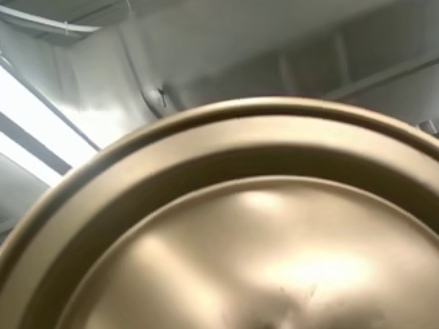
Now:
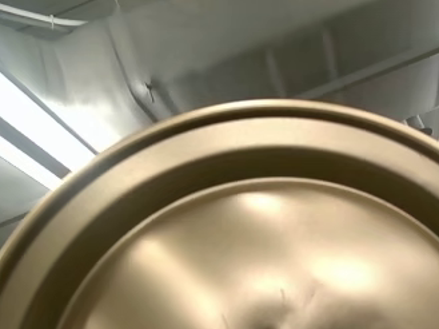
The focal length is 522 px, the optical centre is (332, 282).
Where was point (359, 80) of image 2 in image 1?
[372, 85]
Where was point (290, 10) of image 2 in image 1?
[302, 14]
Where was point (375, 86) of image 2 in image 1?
[388, 91]
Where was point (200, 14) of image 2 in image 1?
[213, 18]
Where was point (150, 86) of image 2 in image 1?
[162, 91]
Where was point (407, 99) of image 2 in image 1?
[420, 104]
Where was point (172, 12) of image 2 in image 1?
[185, 17]
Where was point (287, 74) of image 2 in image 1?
[300, 79]
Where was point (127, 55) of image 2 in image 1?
[140, 60]
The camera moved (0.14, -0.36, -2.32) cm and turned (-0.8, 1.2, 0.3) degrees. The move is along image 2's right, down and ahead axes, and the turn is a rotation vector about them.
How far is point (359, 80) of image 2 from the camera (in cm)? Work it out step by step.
Match in image 1: (372, 85)
Lens distortion: small
With the camera's turn undone = (372, 85) rotated by (0.8, -1.2, -0.3) degrees = (360, 77)
Disparity in y = 77 - 80 = -3 px, too small to triangulate
Depth by eye ≈ 228.9 cm
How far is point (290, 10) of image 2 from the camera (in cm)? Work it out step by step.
Match in image 1: (302, 14)
Lens distortion: small
With the camera's turn undone = (302, 14) rotated by (0.8, -1.2, -0.3) degrees = (289, 5)
Disparity in y = 5 - 10 = -5 px, too small to triangulate
Depth by eye ≈ 191.1 cm
